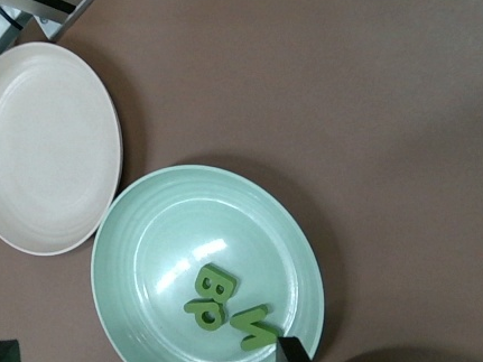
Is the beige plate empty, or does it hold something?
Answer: It is empty.
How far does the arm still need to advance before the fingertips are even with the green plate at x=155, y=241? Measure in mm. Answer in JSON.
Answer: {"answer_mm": 213}
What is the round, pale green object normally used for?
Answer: It is a plate, which is normally used for serving or holding food.
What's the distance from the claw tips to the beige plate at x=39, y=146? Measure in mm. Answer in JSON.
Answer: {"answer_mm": 310}
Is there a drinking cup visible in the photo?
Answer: No, there is no drinking cup visible in the photo.
